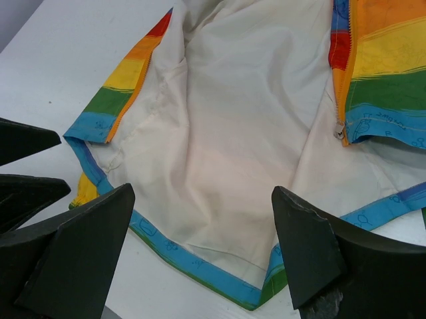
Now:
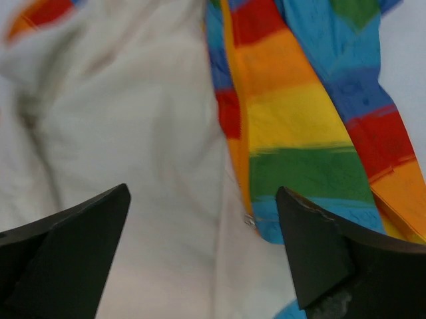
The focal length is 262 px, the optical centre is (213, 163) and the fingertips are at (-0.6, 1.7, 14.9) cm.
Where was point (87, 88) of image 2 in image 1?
[230, 20]
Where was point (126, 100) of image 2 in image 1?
[259, 31]
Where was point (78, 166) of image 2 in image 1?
[209, 70]
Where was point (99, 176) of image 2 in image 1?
[223, 79]
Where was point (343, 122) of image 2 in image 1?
out of view
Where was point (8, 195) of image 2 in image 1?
[161, 70]
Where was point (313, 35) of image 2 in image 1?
out of view
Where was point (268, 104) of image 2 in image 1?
[379, 38]
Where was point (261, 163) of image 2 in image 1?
[361, 85]
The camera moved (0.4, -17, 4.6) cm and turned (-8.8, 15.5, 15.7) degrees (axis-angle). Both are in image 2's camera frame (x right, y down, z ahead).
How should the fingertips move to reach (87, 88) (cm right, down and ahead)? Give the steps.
In image 1: (230, 20)
Lens distortion: small
Corrected for the turn = (230, 20) rotated by (8.8, -15.5, -15.7) degrees = (105, -34)
Shift in y = -34 - 88 = -122 px
Pixels from centre = -34 - 163 = -197 px
Depth = (focal length * move down - pixels from centre * move ahead) / shift = (262 * (-17) - (-197) * 4.6) / (-122) = (-4454 - (-906.2)) / (-122) = -3547.8 / (-122) = 29.1 cm
Right of the camera ≈ -14.1 cm
Down from the camera ≈ -8.5 cm
Offset = (right, down, depth) - fingertips = (-14.1, -8.5, 29.1) - (-0.6, 1.7, 14.9) = (-13.5, -10.2, 14.2) cm
Between the fingers? no
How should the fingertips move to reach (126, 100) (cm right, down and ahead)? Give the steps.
In image 1: (259, 31)
Lens distortion: small
Corrected for the turn = (259, 31) rotated by (8.8, -15.5, -15.7) degrees = (142, -24)
Shift in y = -24 - 100 = -124 px
Pixels from centre = -24 - 163 = -187 px
Depth = (focal length * move down - pixels from centre * move ahead) / shift = (262 * (-17) - (-187) * 4.6) / (-124) = (-4454 - (-860.2)) / (-124) = -3593.8 / (-124) = 29.0 cm
Right of the camera = (x - centre x) * depth / focal length = (126 - 213) * 29.0 / 262 = -9.6 cm
Down from the camera = (y - centre y) * depth / focal length = (100 - 163) * 29.0 / 262 = -7.0 cm
Offset = (right, down, depth) - fingertips = (-9.6, -7.0, 29.0) - (-0.6, 1.7, 14.9) = (-9.0, -8.7, 14.1) cm
Between the fingers? no
